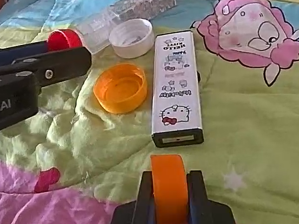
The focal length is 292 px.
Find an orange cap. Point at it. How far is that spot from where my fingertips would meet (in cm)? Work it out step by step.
Where the fingertips would meet: pixel (176, 184), depth: about 12.9 cm
Orange cap: pixel (170, 191), depth: about 9.8 cm
Ahead = object depth - fingertip depth = 9.8 - 12.9 = -3.1 cm
Right of the fingertips: about -0.2 cm
Down from the fingertips: about -0.7 cm
Straight-line distance = sqrt(ahead^2 + right^2 + down^2) = sqrt((-3.1)^2 + (-0.2)^2 + (-0.7)^2) = 3.2 cm
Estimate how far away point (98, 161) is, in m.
0.146
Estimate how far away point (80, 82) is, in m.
0.187
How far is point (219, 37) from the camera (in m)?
0.191
